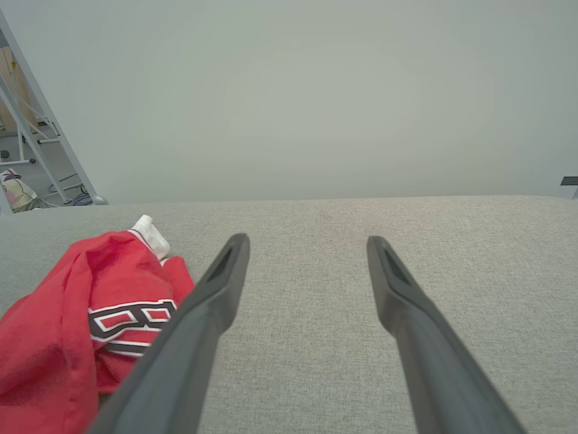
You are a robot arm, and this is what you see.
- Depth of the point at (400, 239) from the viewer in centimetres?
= 34.9
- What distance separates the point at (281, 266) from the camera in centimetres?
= 33.0
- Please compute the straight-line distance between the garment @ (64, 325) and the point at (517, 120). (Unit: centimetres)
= 70.4
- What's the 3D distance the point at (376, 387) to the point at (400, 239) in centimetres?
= 18.0
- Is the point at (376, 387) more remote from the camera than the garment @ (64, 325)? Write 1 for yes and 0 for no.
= 1
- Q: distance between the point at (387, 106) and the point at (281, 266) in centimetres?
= 39.9
